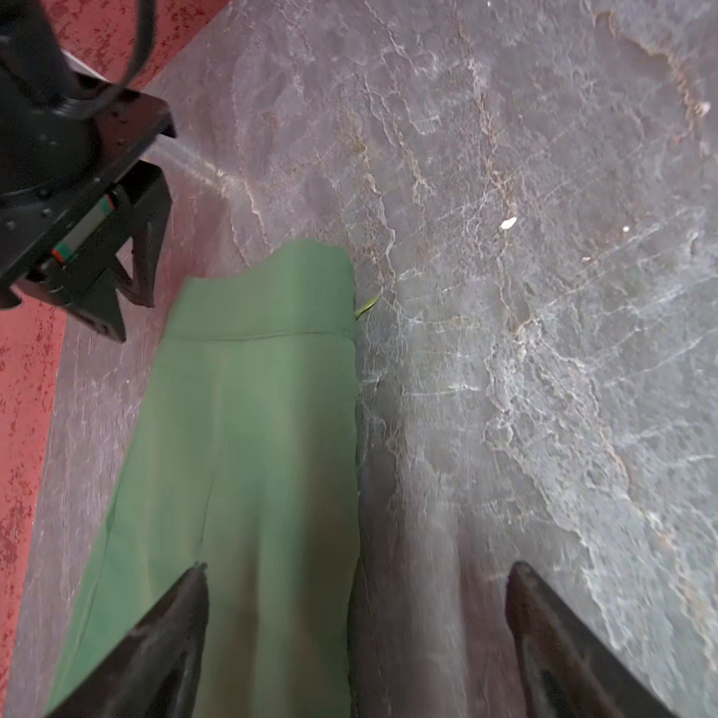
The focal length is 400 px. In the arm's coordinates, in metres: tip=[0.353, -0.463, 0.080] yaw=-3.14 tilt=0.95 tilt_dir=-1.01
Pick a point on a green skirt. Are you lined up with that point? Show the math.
Green skirt: at (251, 422)
Spot straight below the gripper: (466, 549)
Offset right in the image ≈ -0.076 m
Offset up in the image ≈ 0.044 m
Image right, in the arm's axes = (cos(yaw), sin(yaw)) = (cos(-3.14), sin(-3.14)) = (-1.000, -0.002)
Image up, in the arm's axes = (-sin(yaw), cos(yaw)) = (0.002, -1.000)
Move = offset right × image right + offset up × image up = -0.076 × (-1.000, -0.002) + 0.044 × (0.002, -1.000) = (0.076, -0.044) m
Target = tip + move = (0.353, -0.463) + (0.076, -0.044) = (0.429, -0.507) m
Distance to move = √(0.076² + (-0.044)²) = 0.088 m
Lined up (within 0.02 m)? 0.088 ≥ 0.02, so no
